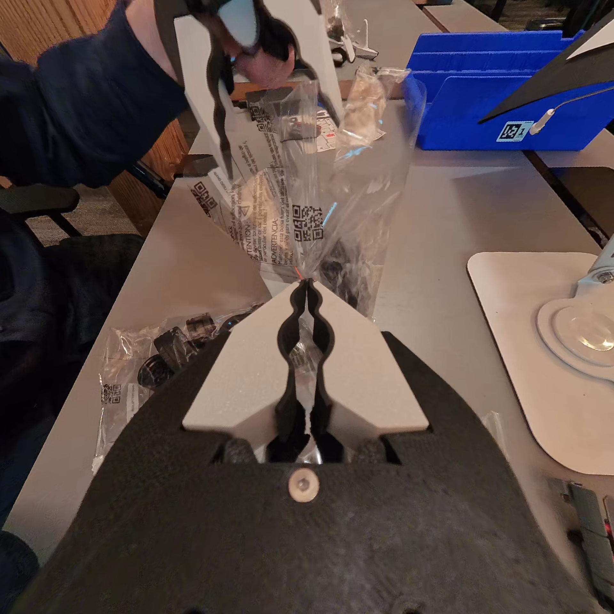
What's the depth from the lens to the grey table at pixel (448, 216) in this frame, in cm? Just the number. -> 36
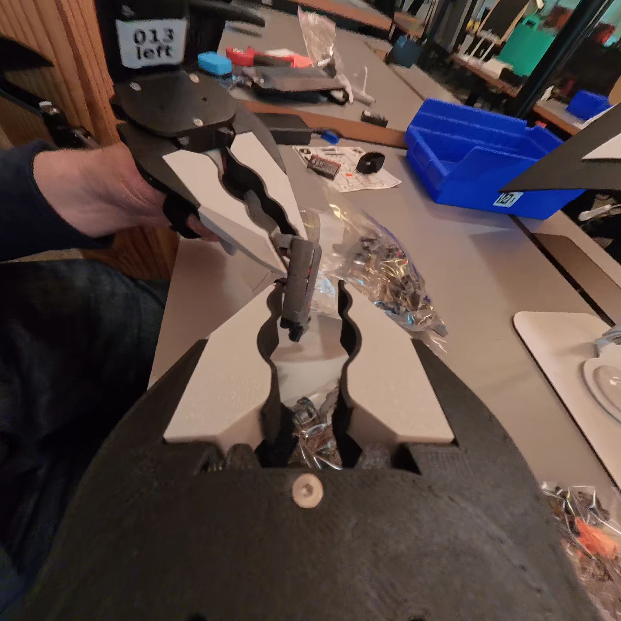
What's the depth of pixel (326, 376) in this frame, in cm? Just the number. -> 24
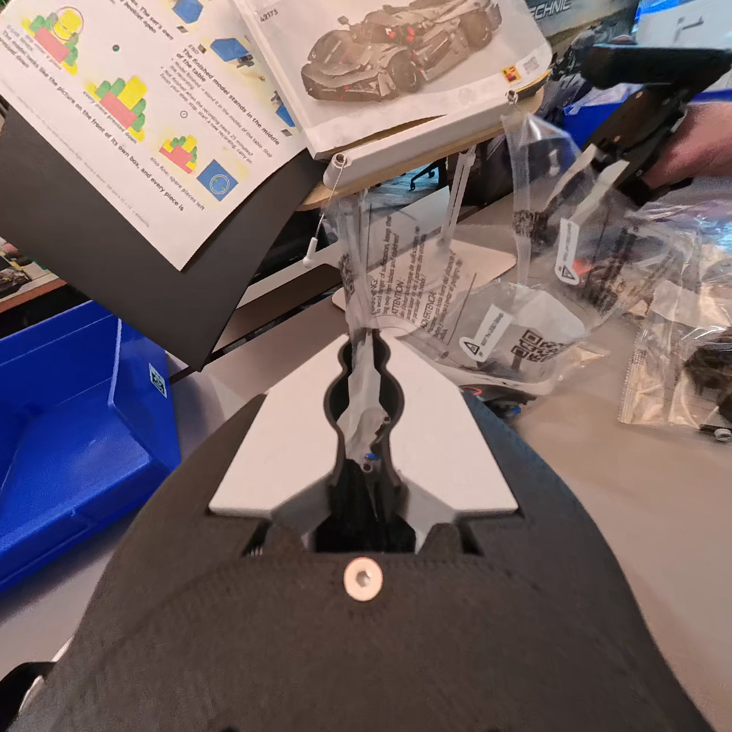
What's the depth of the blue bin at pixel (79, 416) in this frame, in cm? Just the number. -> 39
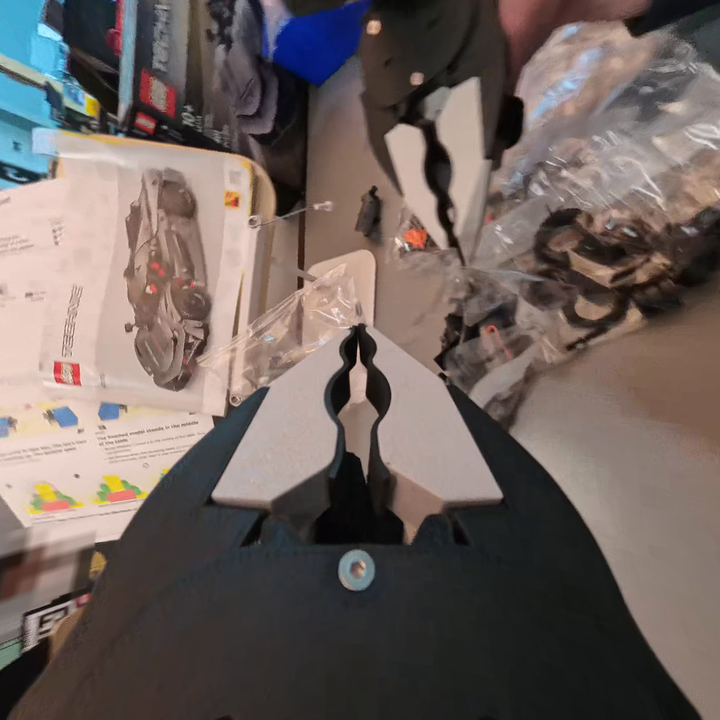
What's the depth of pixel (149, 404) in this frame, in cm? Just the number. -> 33
